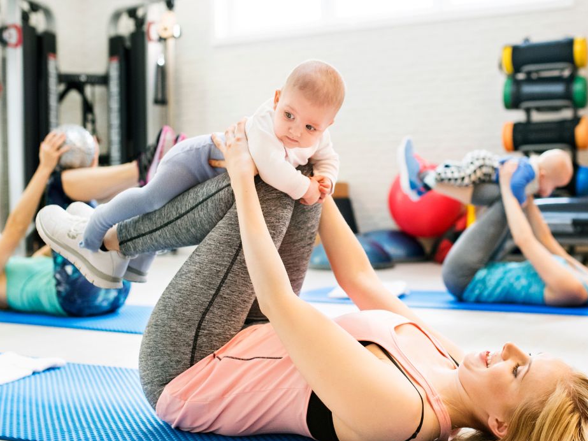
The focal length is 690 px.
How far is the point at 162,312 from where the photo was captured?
1591 millimetres

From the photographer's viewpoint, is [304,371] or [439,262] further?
[439,262]

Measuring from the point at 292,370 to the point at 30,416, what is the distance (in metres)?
0.78

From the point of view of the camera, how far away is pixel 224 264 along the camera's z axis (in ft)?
5.09

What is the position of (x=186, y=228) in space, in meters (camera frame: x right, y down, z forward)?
(-0.26, 0.02, 1.70)

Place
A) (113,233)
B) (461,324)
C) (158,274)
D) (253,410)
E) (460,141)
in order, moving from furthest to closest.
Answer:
1. (460,141)
2. (158,274)
3. (461,324)
4. (113,233)
5. (253,410)

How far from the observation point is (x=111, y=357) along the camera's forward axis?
2612 millimetres

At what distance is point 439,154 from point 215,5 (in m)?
3.09

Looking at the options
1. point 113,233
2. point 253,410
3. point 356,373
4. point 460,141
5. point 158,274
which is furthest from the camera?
point 460,141

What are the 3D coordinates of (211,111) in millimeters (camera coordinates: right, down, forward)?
(-931, -1242, 7932)

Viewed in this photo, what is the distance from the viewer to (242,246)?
4.88 feet

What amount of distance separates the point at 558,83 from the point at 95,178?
426 centimetres

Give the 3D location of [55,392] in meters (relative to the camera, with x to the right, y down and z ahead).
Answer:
(-0.69, 0.50, 2.05)

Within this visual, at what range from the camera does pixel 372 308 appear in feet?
5.80

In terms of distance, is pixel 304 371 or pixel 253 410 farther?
pixel 253 410

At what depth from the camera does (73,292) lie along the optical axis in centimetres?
337

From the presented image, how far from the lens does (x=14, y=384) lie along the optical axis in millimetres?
2147

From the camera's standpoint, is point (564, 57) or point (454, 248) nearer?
point (454, 248)

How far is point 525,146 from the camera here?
5.91m

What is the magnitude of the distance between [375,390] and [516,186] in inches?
105

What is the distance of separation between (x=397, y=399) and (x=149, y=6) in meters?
7.50

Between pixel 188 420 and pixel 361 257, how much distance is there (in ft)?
1.89

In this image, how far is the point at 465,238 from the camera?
3.91 metres
